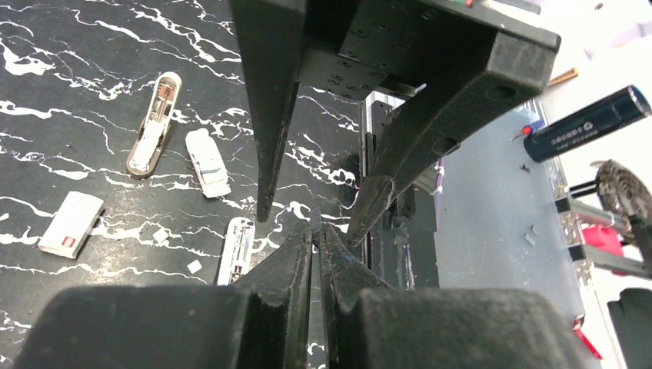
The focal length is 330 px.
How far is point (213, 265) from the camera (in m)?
0.353
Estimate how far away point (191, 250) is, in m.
0.348
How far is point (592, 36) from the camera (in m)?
0.306
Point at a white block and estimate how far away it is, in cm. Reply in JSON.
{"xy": [71, 223], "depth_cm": 29.0}
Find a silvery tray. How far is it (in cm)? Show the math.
Pixel: (153, 123)
Edges: (136, 176), (175, 74)
Size in the image = √((175 − 136)² + (176 − 74)²) = 109 px
True size ≈ 11.4 cm
Distance from the camera = focal length × true size / size in the image = 330 × 11.4 / 109 = 34.5 cm
